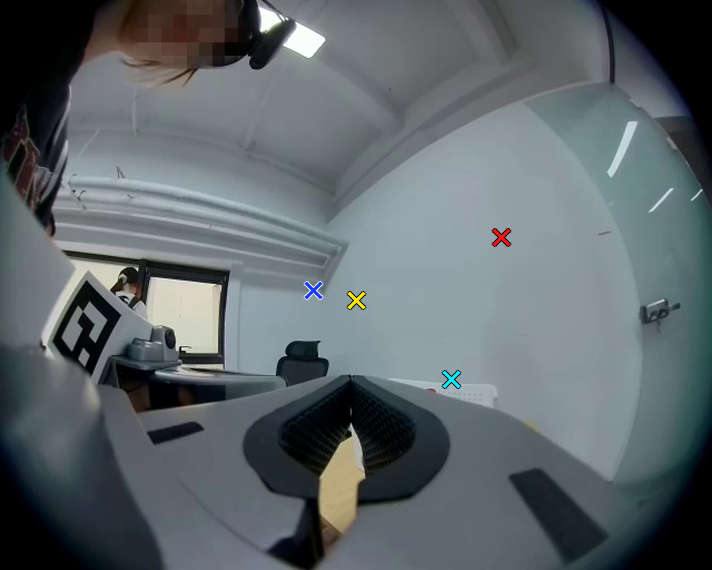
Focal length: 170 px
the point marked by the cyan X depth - 3 feet
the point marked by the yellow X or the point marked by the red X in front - The point marked by the red X
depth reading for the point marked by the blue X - 6 feet
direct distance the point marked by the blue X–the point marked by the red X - 6 feet
